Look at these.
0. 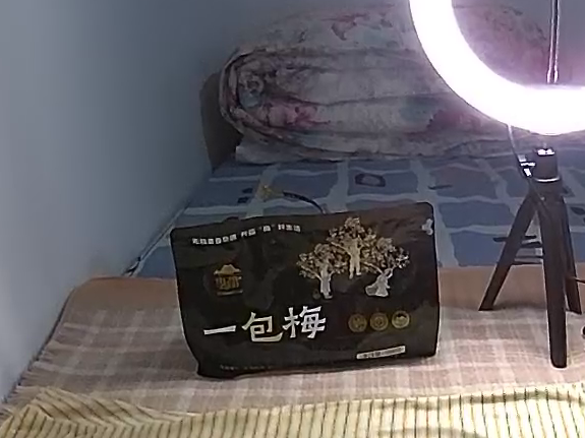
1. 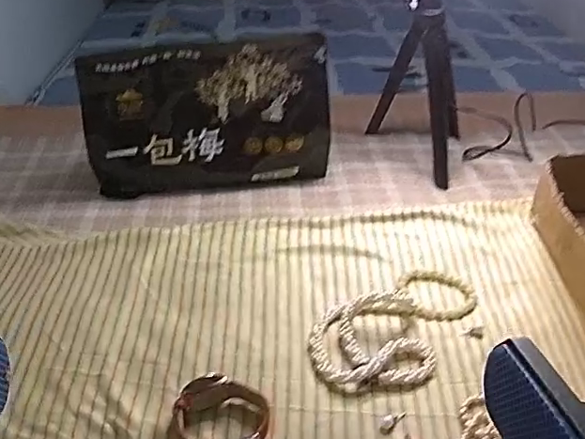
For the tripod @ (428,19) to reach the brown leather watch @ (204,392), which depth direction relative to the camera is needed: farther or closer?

closer

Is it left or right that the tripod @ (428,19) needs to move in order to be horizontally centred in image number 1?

left

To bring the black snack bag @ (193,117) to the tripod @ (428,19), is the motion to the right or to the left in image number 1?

right

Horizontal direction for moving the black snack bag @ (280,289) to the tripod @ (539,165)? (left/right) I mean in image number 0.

right

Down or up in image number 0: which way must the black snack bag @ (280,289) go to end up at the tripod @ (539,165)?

up

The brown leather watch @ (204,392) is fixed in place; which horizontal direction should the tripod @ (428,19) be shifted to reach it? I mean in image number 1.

left

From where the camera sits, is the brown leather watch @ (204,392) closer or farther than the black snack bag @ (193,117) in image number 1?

closer

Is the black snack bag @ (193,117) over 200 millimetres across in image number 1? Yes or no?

no

